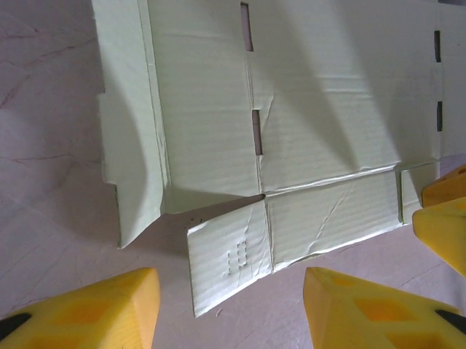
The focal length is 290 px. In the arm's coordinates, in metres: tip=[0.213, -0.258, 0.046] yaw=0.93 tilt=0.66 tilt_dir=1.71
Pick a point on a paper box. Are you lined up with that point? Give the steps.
Paper box: at (319, 105)
Where the gripper would land if it went straight down: (208, 268)
Error right in the picture ≈ 0.064 m
Error up in the picture ≈ 0.069 m
Picture right, in the arm's axes = (cos(yaw), sin(yaw)) = (cos(0.93), sin(0.93)) = (0.598, 0.802)
Picture up, in the arm's axes = (-sin(yaw), cos(yaw)) = (-0.802, 0.598)
Move = error right × picture right + error up × picture up = 0.064 × (0.598, 0.802) + 0.069 × (-0.802, 0.598) = (-0.017, 0.093) m
Goal = tip + move = (0.213, -0.258) + (-0.017, 0.093) = (0.196, -0.165) m
Distance to move = √((-0.017)² + 0.093²) = 0.095 m
Lined up (within 0.02 m)? 0.095 ≥ 0.02, so no
